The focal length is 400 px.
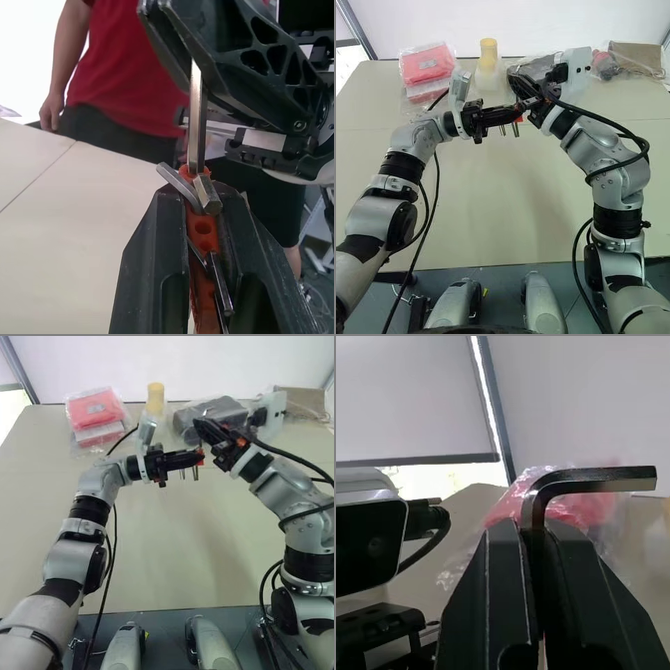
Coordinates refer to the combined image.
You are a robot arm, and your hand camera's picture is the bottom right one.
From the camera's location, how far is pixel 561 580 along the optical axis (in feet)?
0.231

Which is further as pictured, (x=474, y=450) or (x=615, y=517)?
(x=474, y=450)

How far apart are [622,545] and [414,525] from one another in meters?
0.403

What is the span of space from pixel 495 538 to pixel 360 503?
0.081 metres

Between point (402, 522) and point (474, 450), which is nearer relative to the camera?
point (402, 522)

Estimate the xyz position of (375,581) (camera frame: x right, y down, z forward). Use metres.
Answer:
(-0.054, 0.034, 0.164)

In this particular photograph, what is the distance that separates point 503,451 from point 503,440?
0.030 m

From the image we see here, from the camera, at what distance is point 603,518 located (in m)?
0.526

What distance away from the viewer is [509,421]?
0.972 m

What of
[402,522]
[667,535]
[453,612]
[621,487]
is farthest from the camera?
[667,535]

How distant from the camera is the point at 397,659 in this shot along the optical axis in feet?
0.486

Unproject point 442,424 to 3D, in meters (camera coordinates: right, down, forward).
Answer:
(-0.171, -0.221, 1.110)

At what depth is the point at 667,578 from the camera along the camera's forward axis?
44.6 centimetres

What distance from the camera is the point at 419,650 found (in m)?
0.156

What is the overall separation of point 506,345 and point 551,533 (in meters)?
0.871

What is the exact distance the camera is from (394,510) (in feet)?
0.515

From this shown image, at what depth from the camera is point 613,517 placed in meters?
0.544
